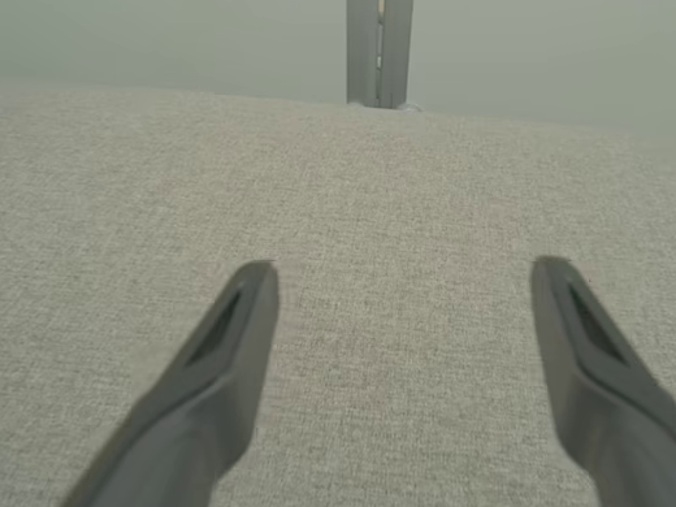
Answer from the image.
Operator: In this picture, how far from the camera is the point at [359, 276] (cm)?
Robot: Around 28.5 cm.
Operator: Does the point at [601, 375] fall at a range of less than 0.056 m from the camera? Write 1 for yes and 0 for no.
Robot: 0
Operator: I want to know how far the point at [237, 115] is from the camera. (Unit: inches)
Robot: That's 17.4 in.
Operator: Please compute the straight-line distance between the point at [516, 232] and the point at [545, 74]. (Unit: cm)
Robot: Best guess: 48.1 cm.
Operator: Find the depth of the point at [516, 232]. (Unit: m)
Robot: I'd say 0.316 m.
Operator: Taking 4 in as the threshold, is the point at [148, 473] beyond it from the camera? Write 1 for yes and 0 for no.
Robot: 0
